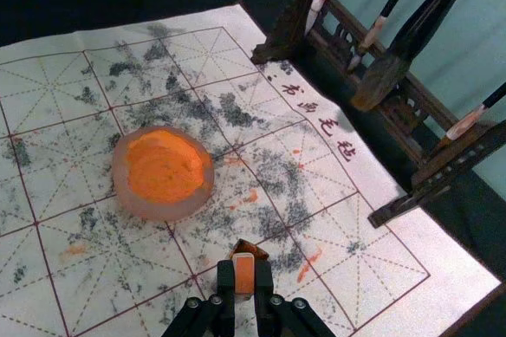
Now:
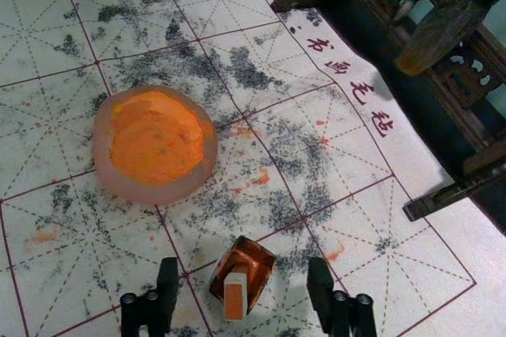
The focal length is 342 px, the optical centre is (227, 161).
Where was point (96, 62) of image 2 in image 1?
[110, 108]
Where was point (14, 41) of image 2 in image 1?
[42, 93]
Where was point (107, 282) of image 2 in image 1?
[129, 285]
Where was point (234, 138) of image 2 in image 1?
[227, 166]
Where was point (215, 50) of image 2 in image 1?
[207, 96]
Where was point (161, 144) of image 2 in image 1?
[168, 172]
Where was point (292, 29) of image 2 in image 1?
[269, 78]
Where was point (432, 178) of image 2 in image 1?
[390, 192]
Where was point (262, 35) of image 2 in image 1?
[245, 83]
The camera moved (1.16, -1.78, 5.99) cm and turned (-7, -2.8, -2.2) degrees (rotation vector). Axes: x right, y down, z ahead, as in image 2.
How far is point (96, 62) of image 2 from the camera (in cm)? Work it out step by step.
Same point in image 1: (110, 108)
Lens distortion: small
Corrected for the turn = (110, 108) rotated by (7, 2.8, 2.2) degrees = (128, 61)
Parallax in x = 128 - 96 = 32 px
Pixels from centre = 128 - 227 = -99 px
Depth = (focal length · move right - pixels from centre · move ahead) / parallax = (342 · 1.16 - (-99) · 5.99) / 32 = (396.72 - (-593.01)) / 32 = 989.73 / 32 = 30.9 cm
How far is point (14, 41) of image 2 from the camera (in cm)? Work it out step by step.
Same point in image 1: (42, 93)
Lens distortion: small
Corrected for the turn = (42, 93) rotated by (7, 2.8, 2.2) degrees = (61, 44)
Parallax in x = 61 - 14 = 47 px
Pixels from centre = 61 - 227 = -166 px
Depth = (focal length · move right - pixels from centre · move ahead) / parallax = (342 · 1.16 - (-166) · 5.99) / 47 = (396.72 - (-994.34)) / 47 = 1391.06 / 47 = 29.6 cm
